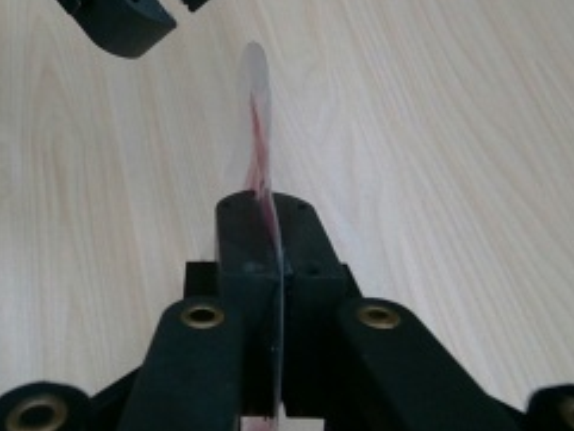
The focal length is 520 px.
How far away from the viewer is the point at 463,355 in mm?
309

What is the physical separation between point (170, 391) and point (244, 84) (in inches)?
12.17

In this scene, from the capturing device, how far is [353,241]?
0.32m

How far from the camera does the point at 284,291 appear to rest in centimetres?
8.3

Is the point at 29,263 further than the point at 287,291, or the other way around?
the point at 29,263

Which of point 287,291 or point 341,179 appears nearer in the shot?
point 287,291

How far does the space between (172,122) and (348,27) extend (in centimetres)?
15.4

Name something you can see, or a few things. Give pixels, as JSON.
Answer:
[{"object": "packet", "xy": [253, 105]}]

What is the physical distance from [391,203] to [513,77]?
14.9cm

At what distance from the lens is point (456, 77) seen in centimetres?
38.7

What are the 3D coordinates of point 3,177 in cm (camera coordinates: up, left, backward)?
(2.2, 16.7, -28.5)

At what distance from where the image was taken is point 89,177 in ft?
0.97

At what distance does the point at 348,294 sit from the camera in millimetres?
85

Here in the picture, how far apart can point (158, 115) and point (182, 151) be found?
30mm

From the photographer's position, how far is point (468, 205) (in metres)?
0.35

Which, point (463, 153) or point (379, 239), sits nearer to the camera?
point (379, 239)

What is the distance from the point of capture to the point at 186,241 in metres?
0.30

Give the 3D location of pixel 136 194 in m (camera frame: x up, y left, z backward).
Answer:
(0.013, 0.090, -0.300)
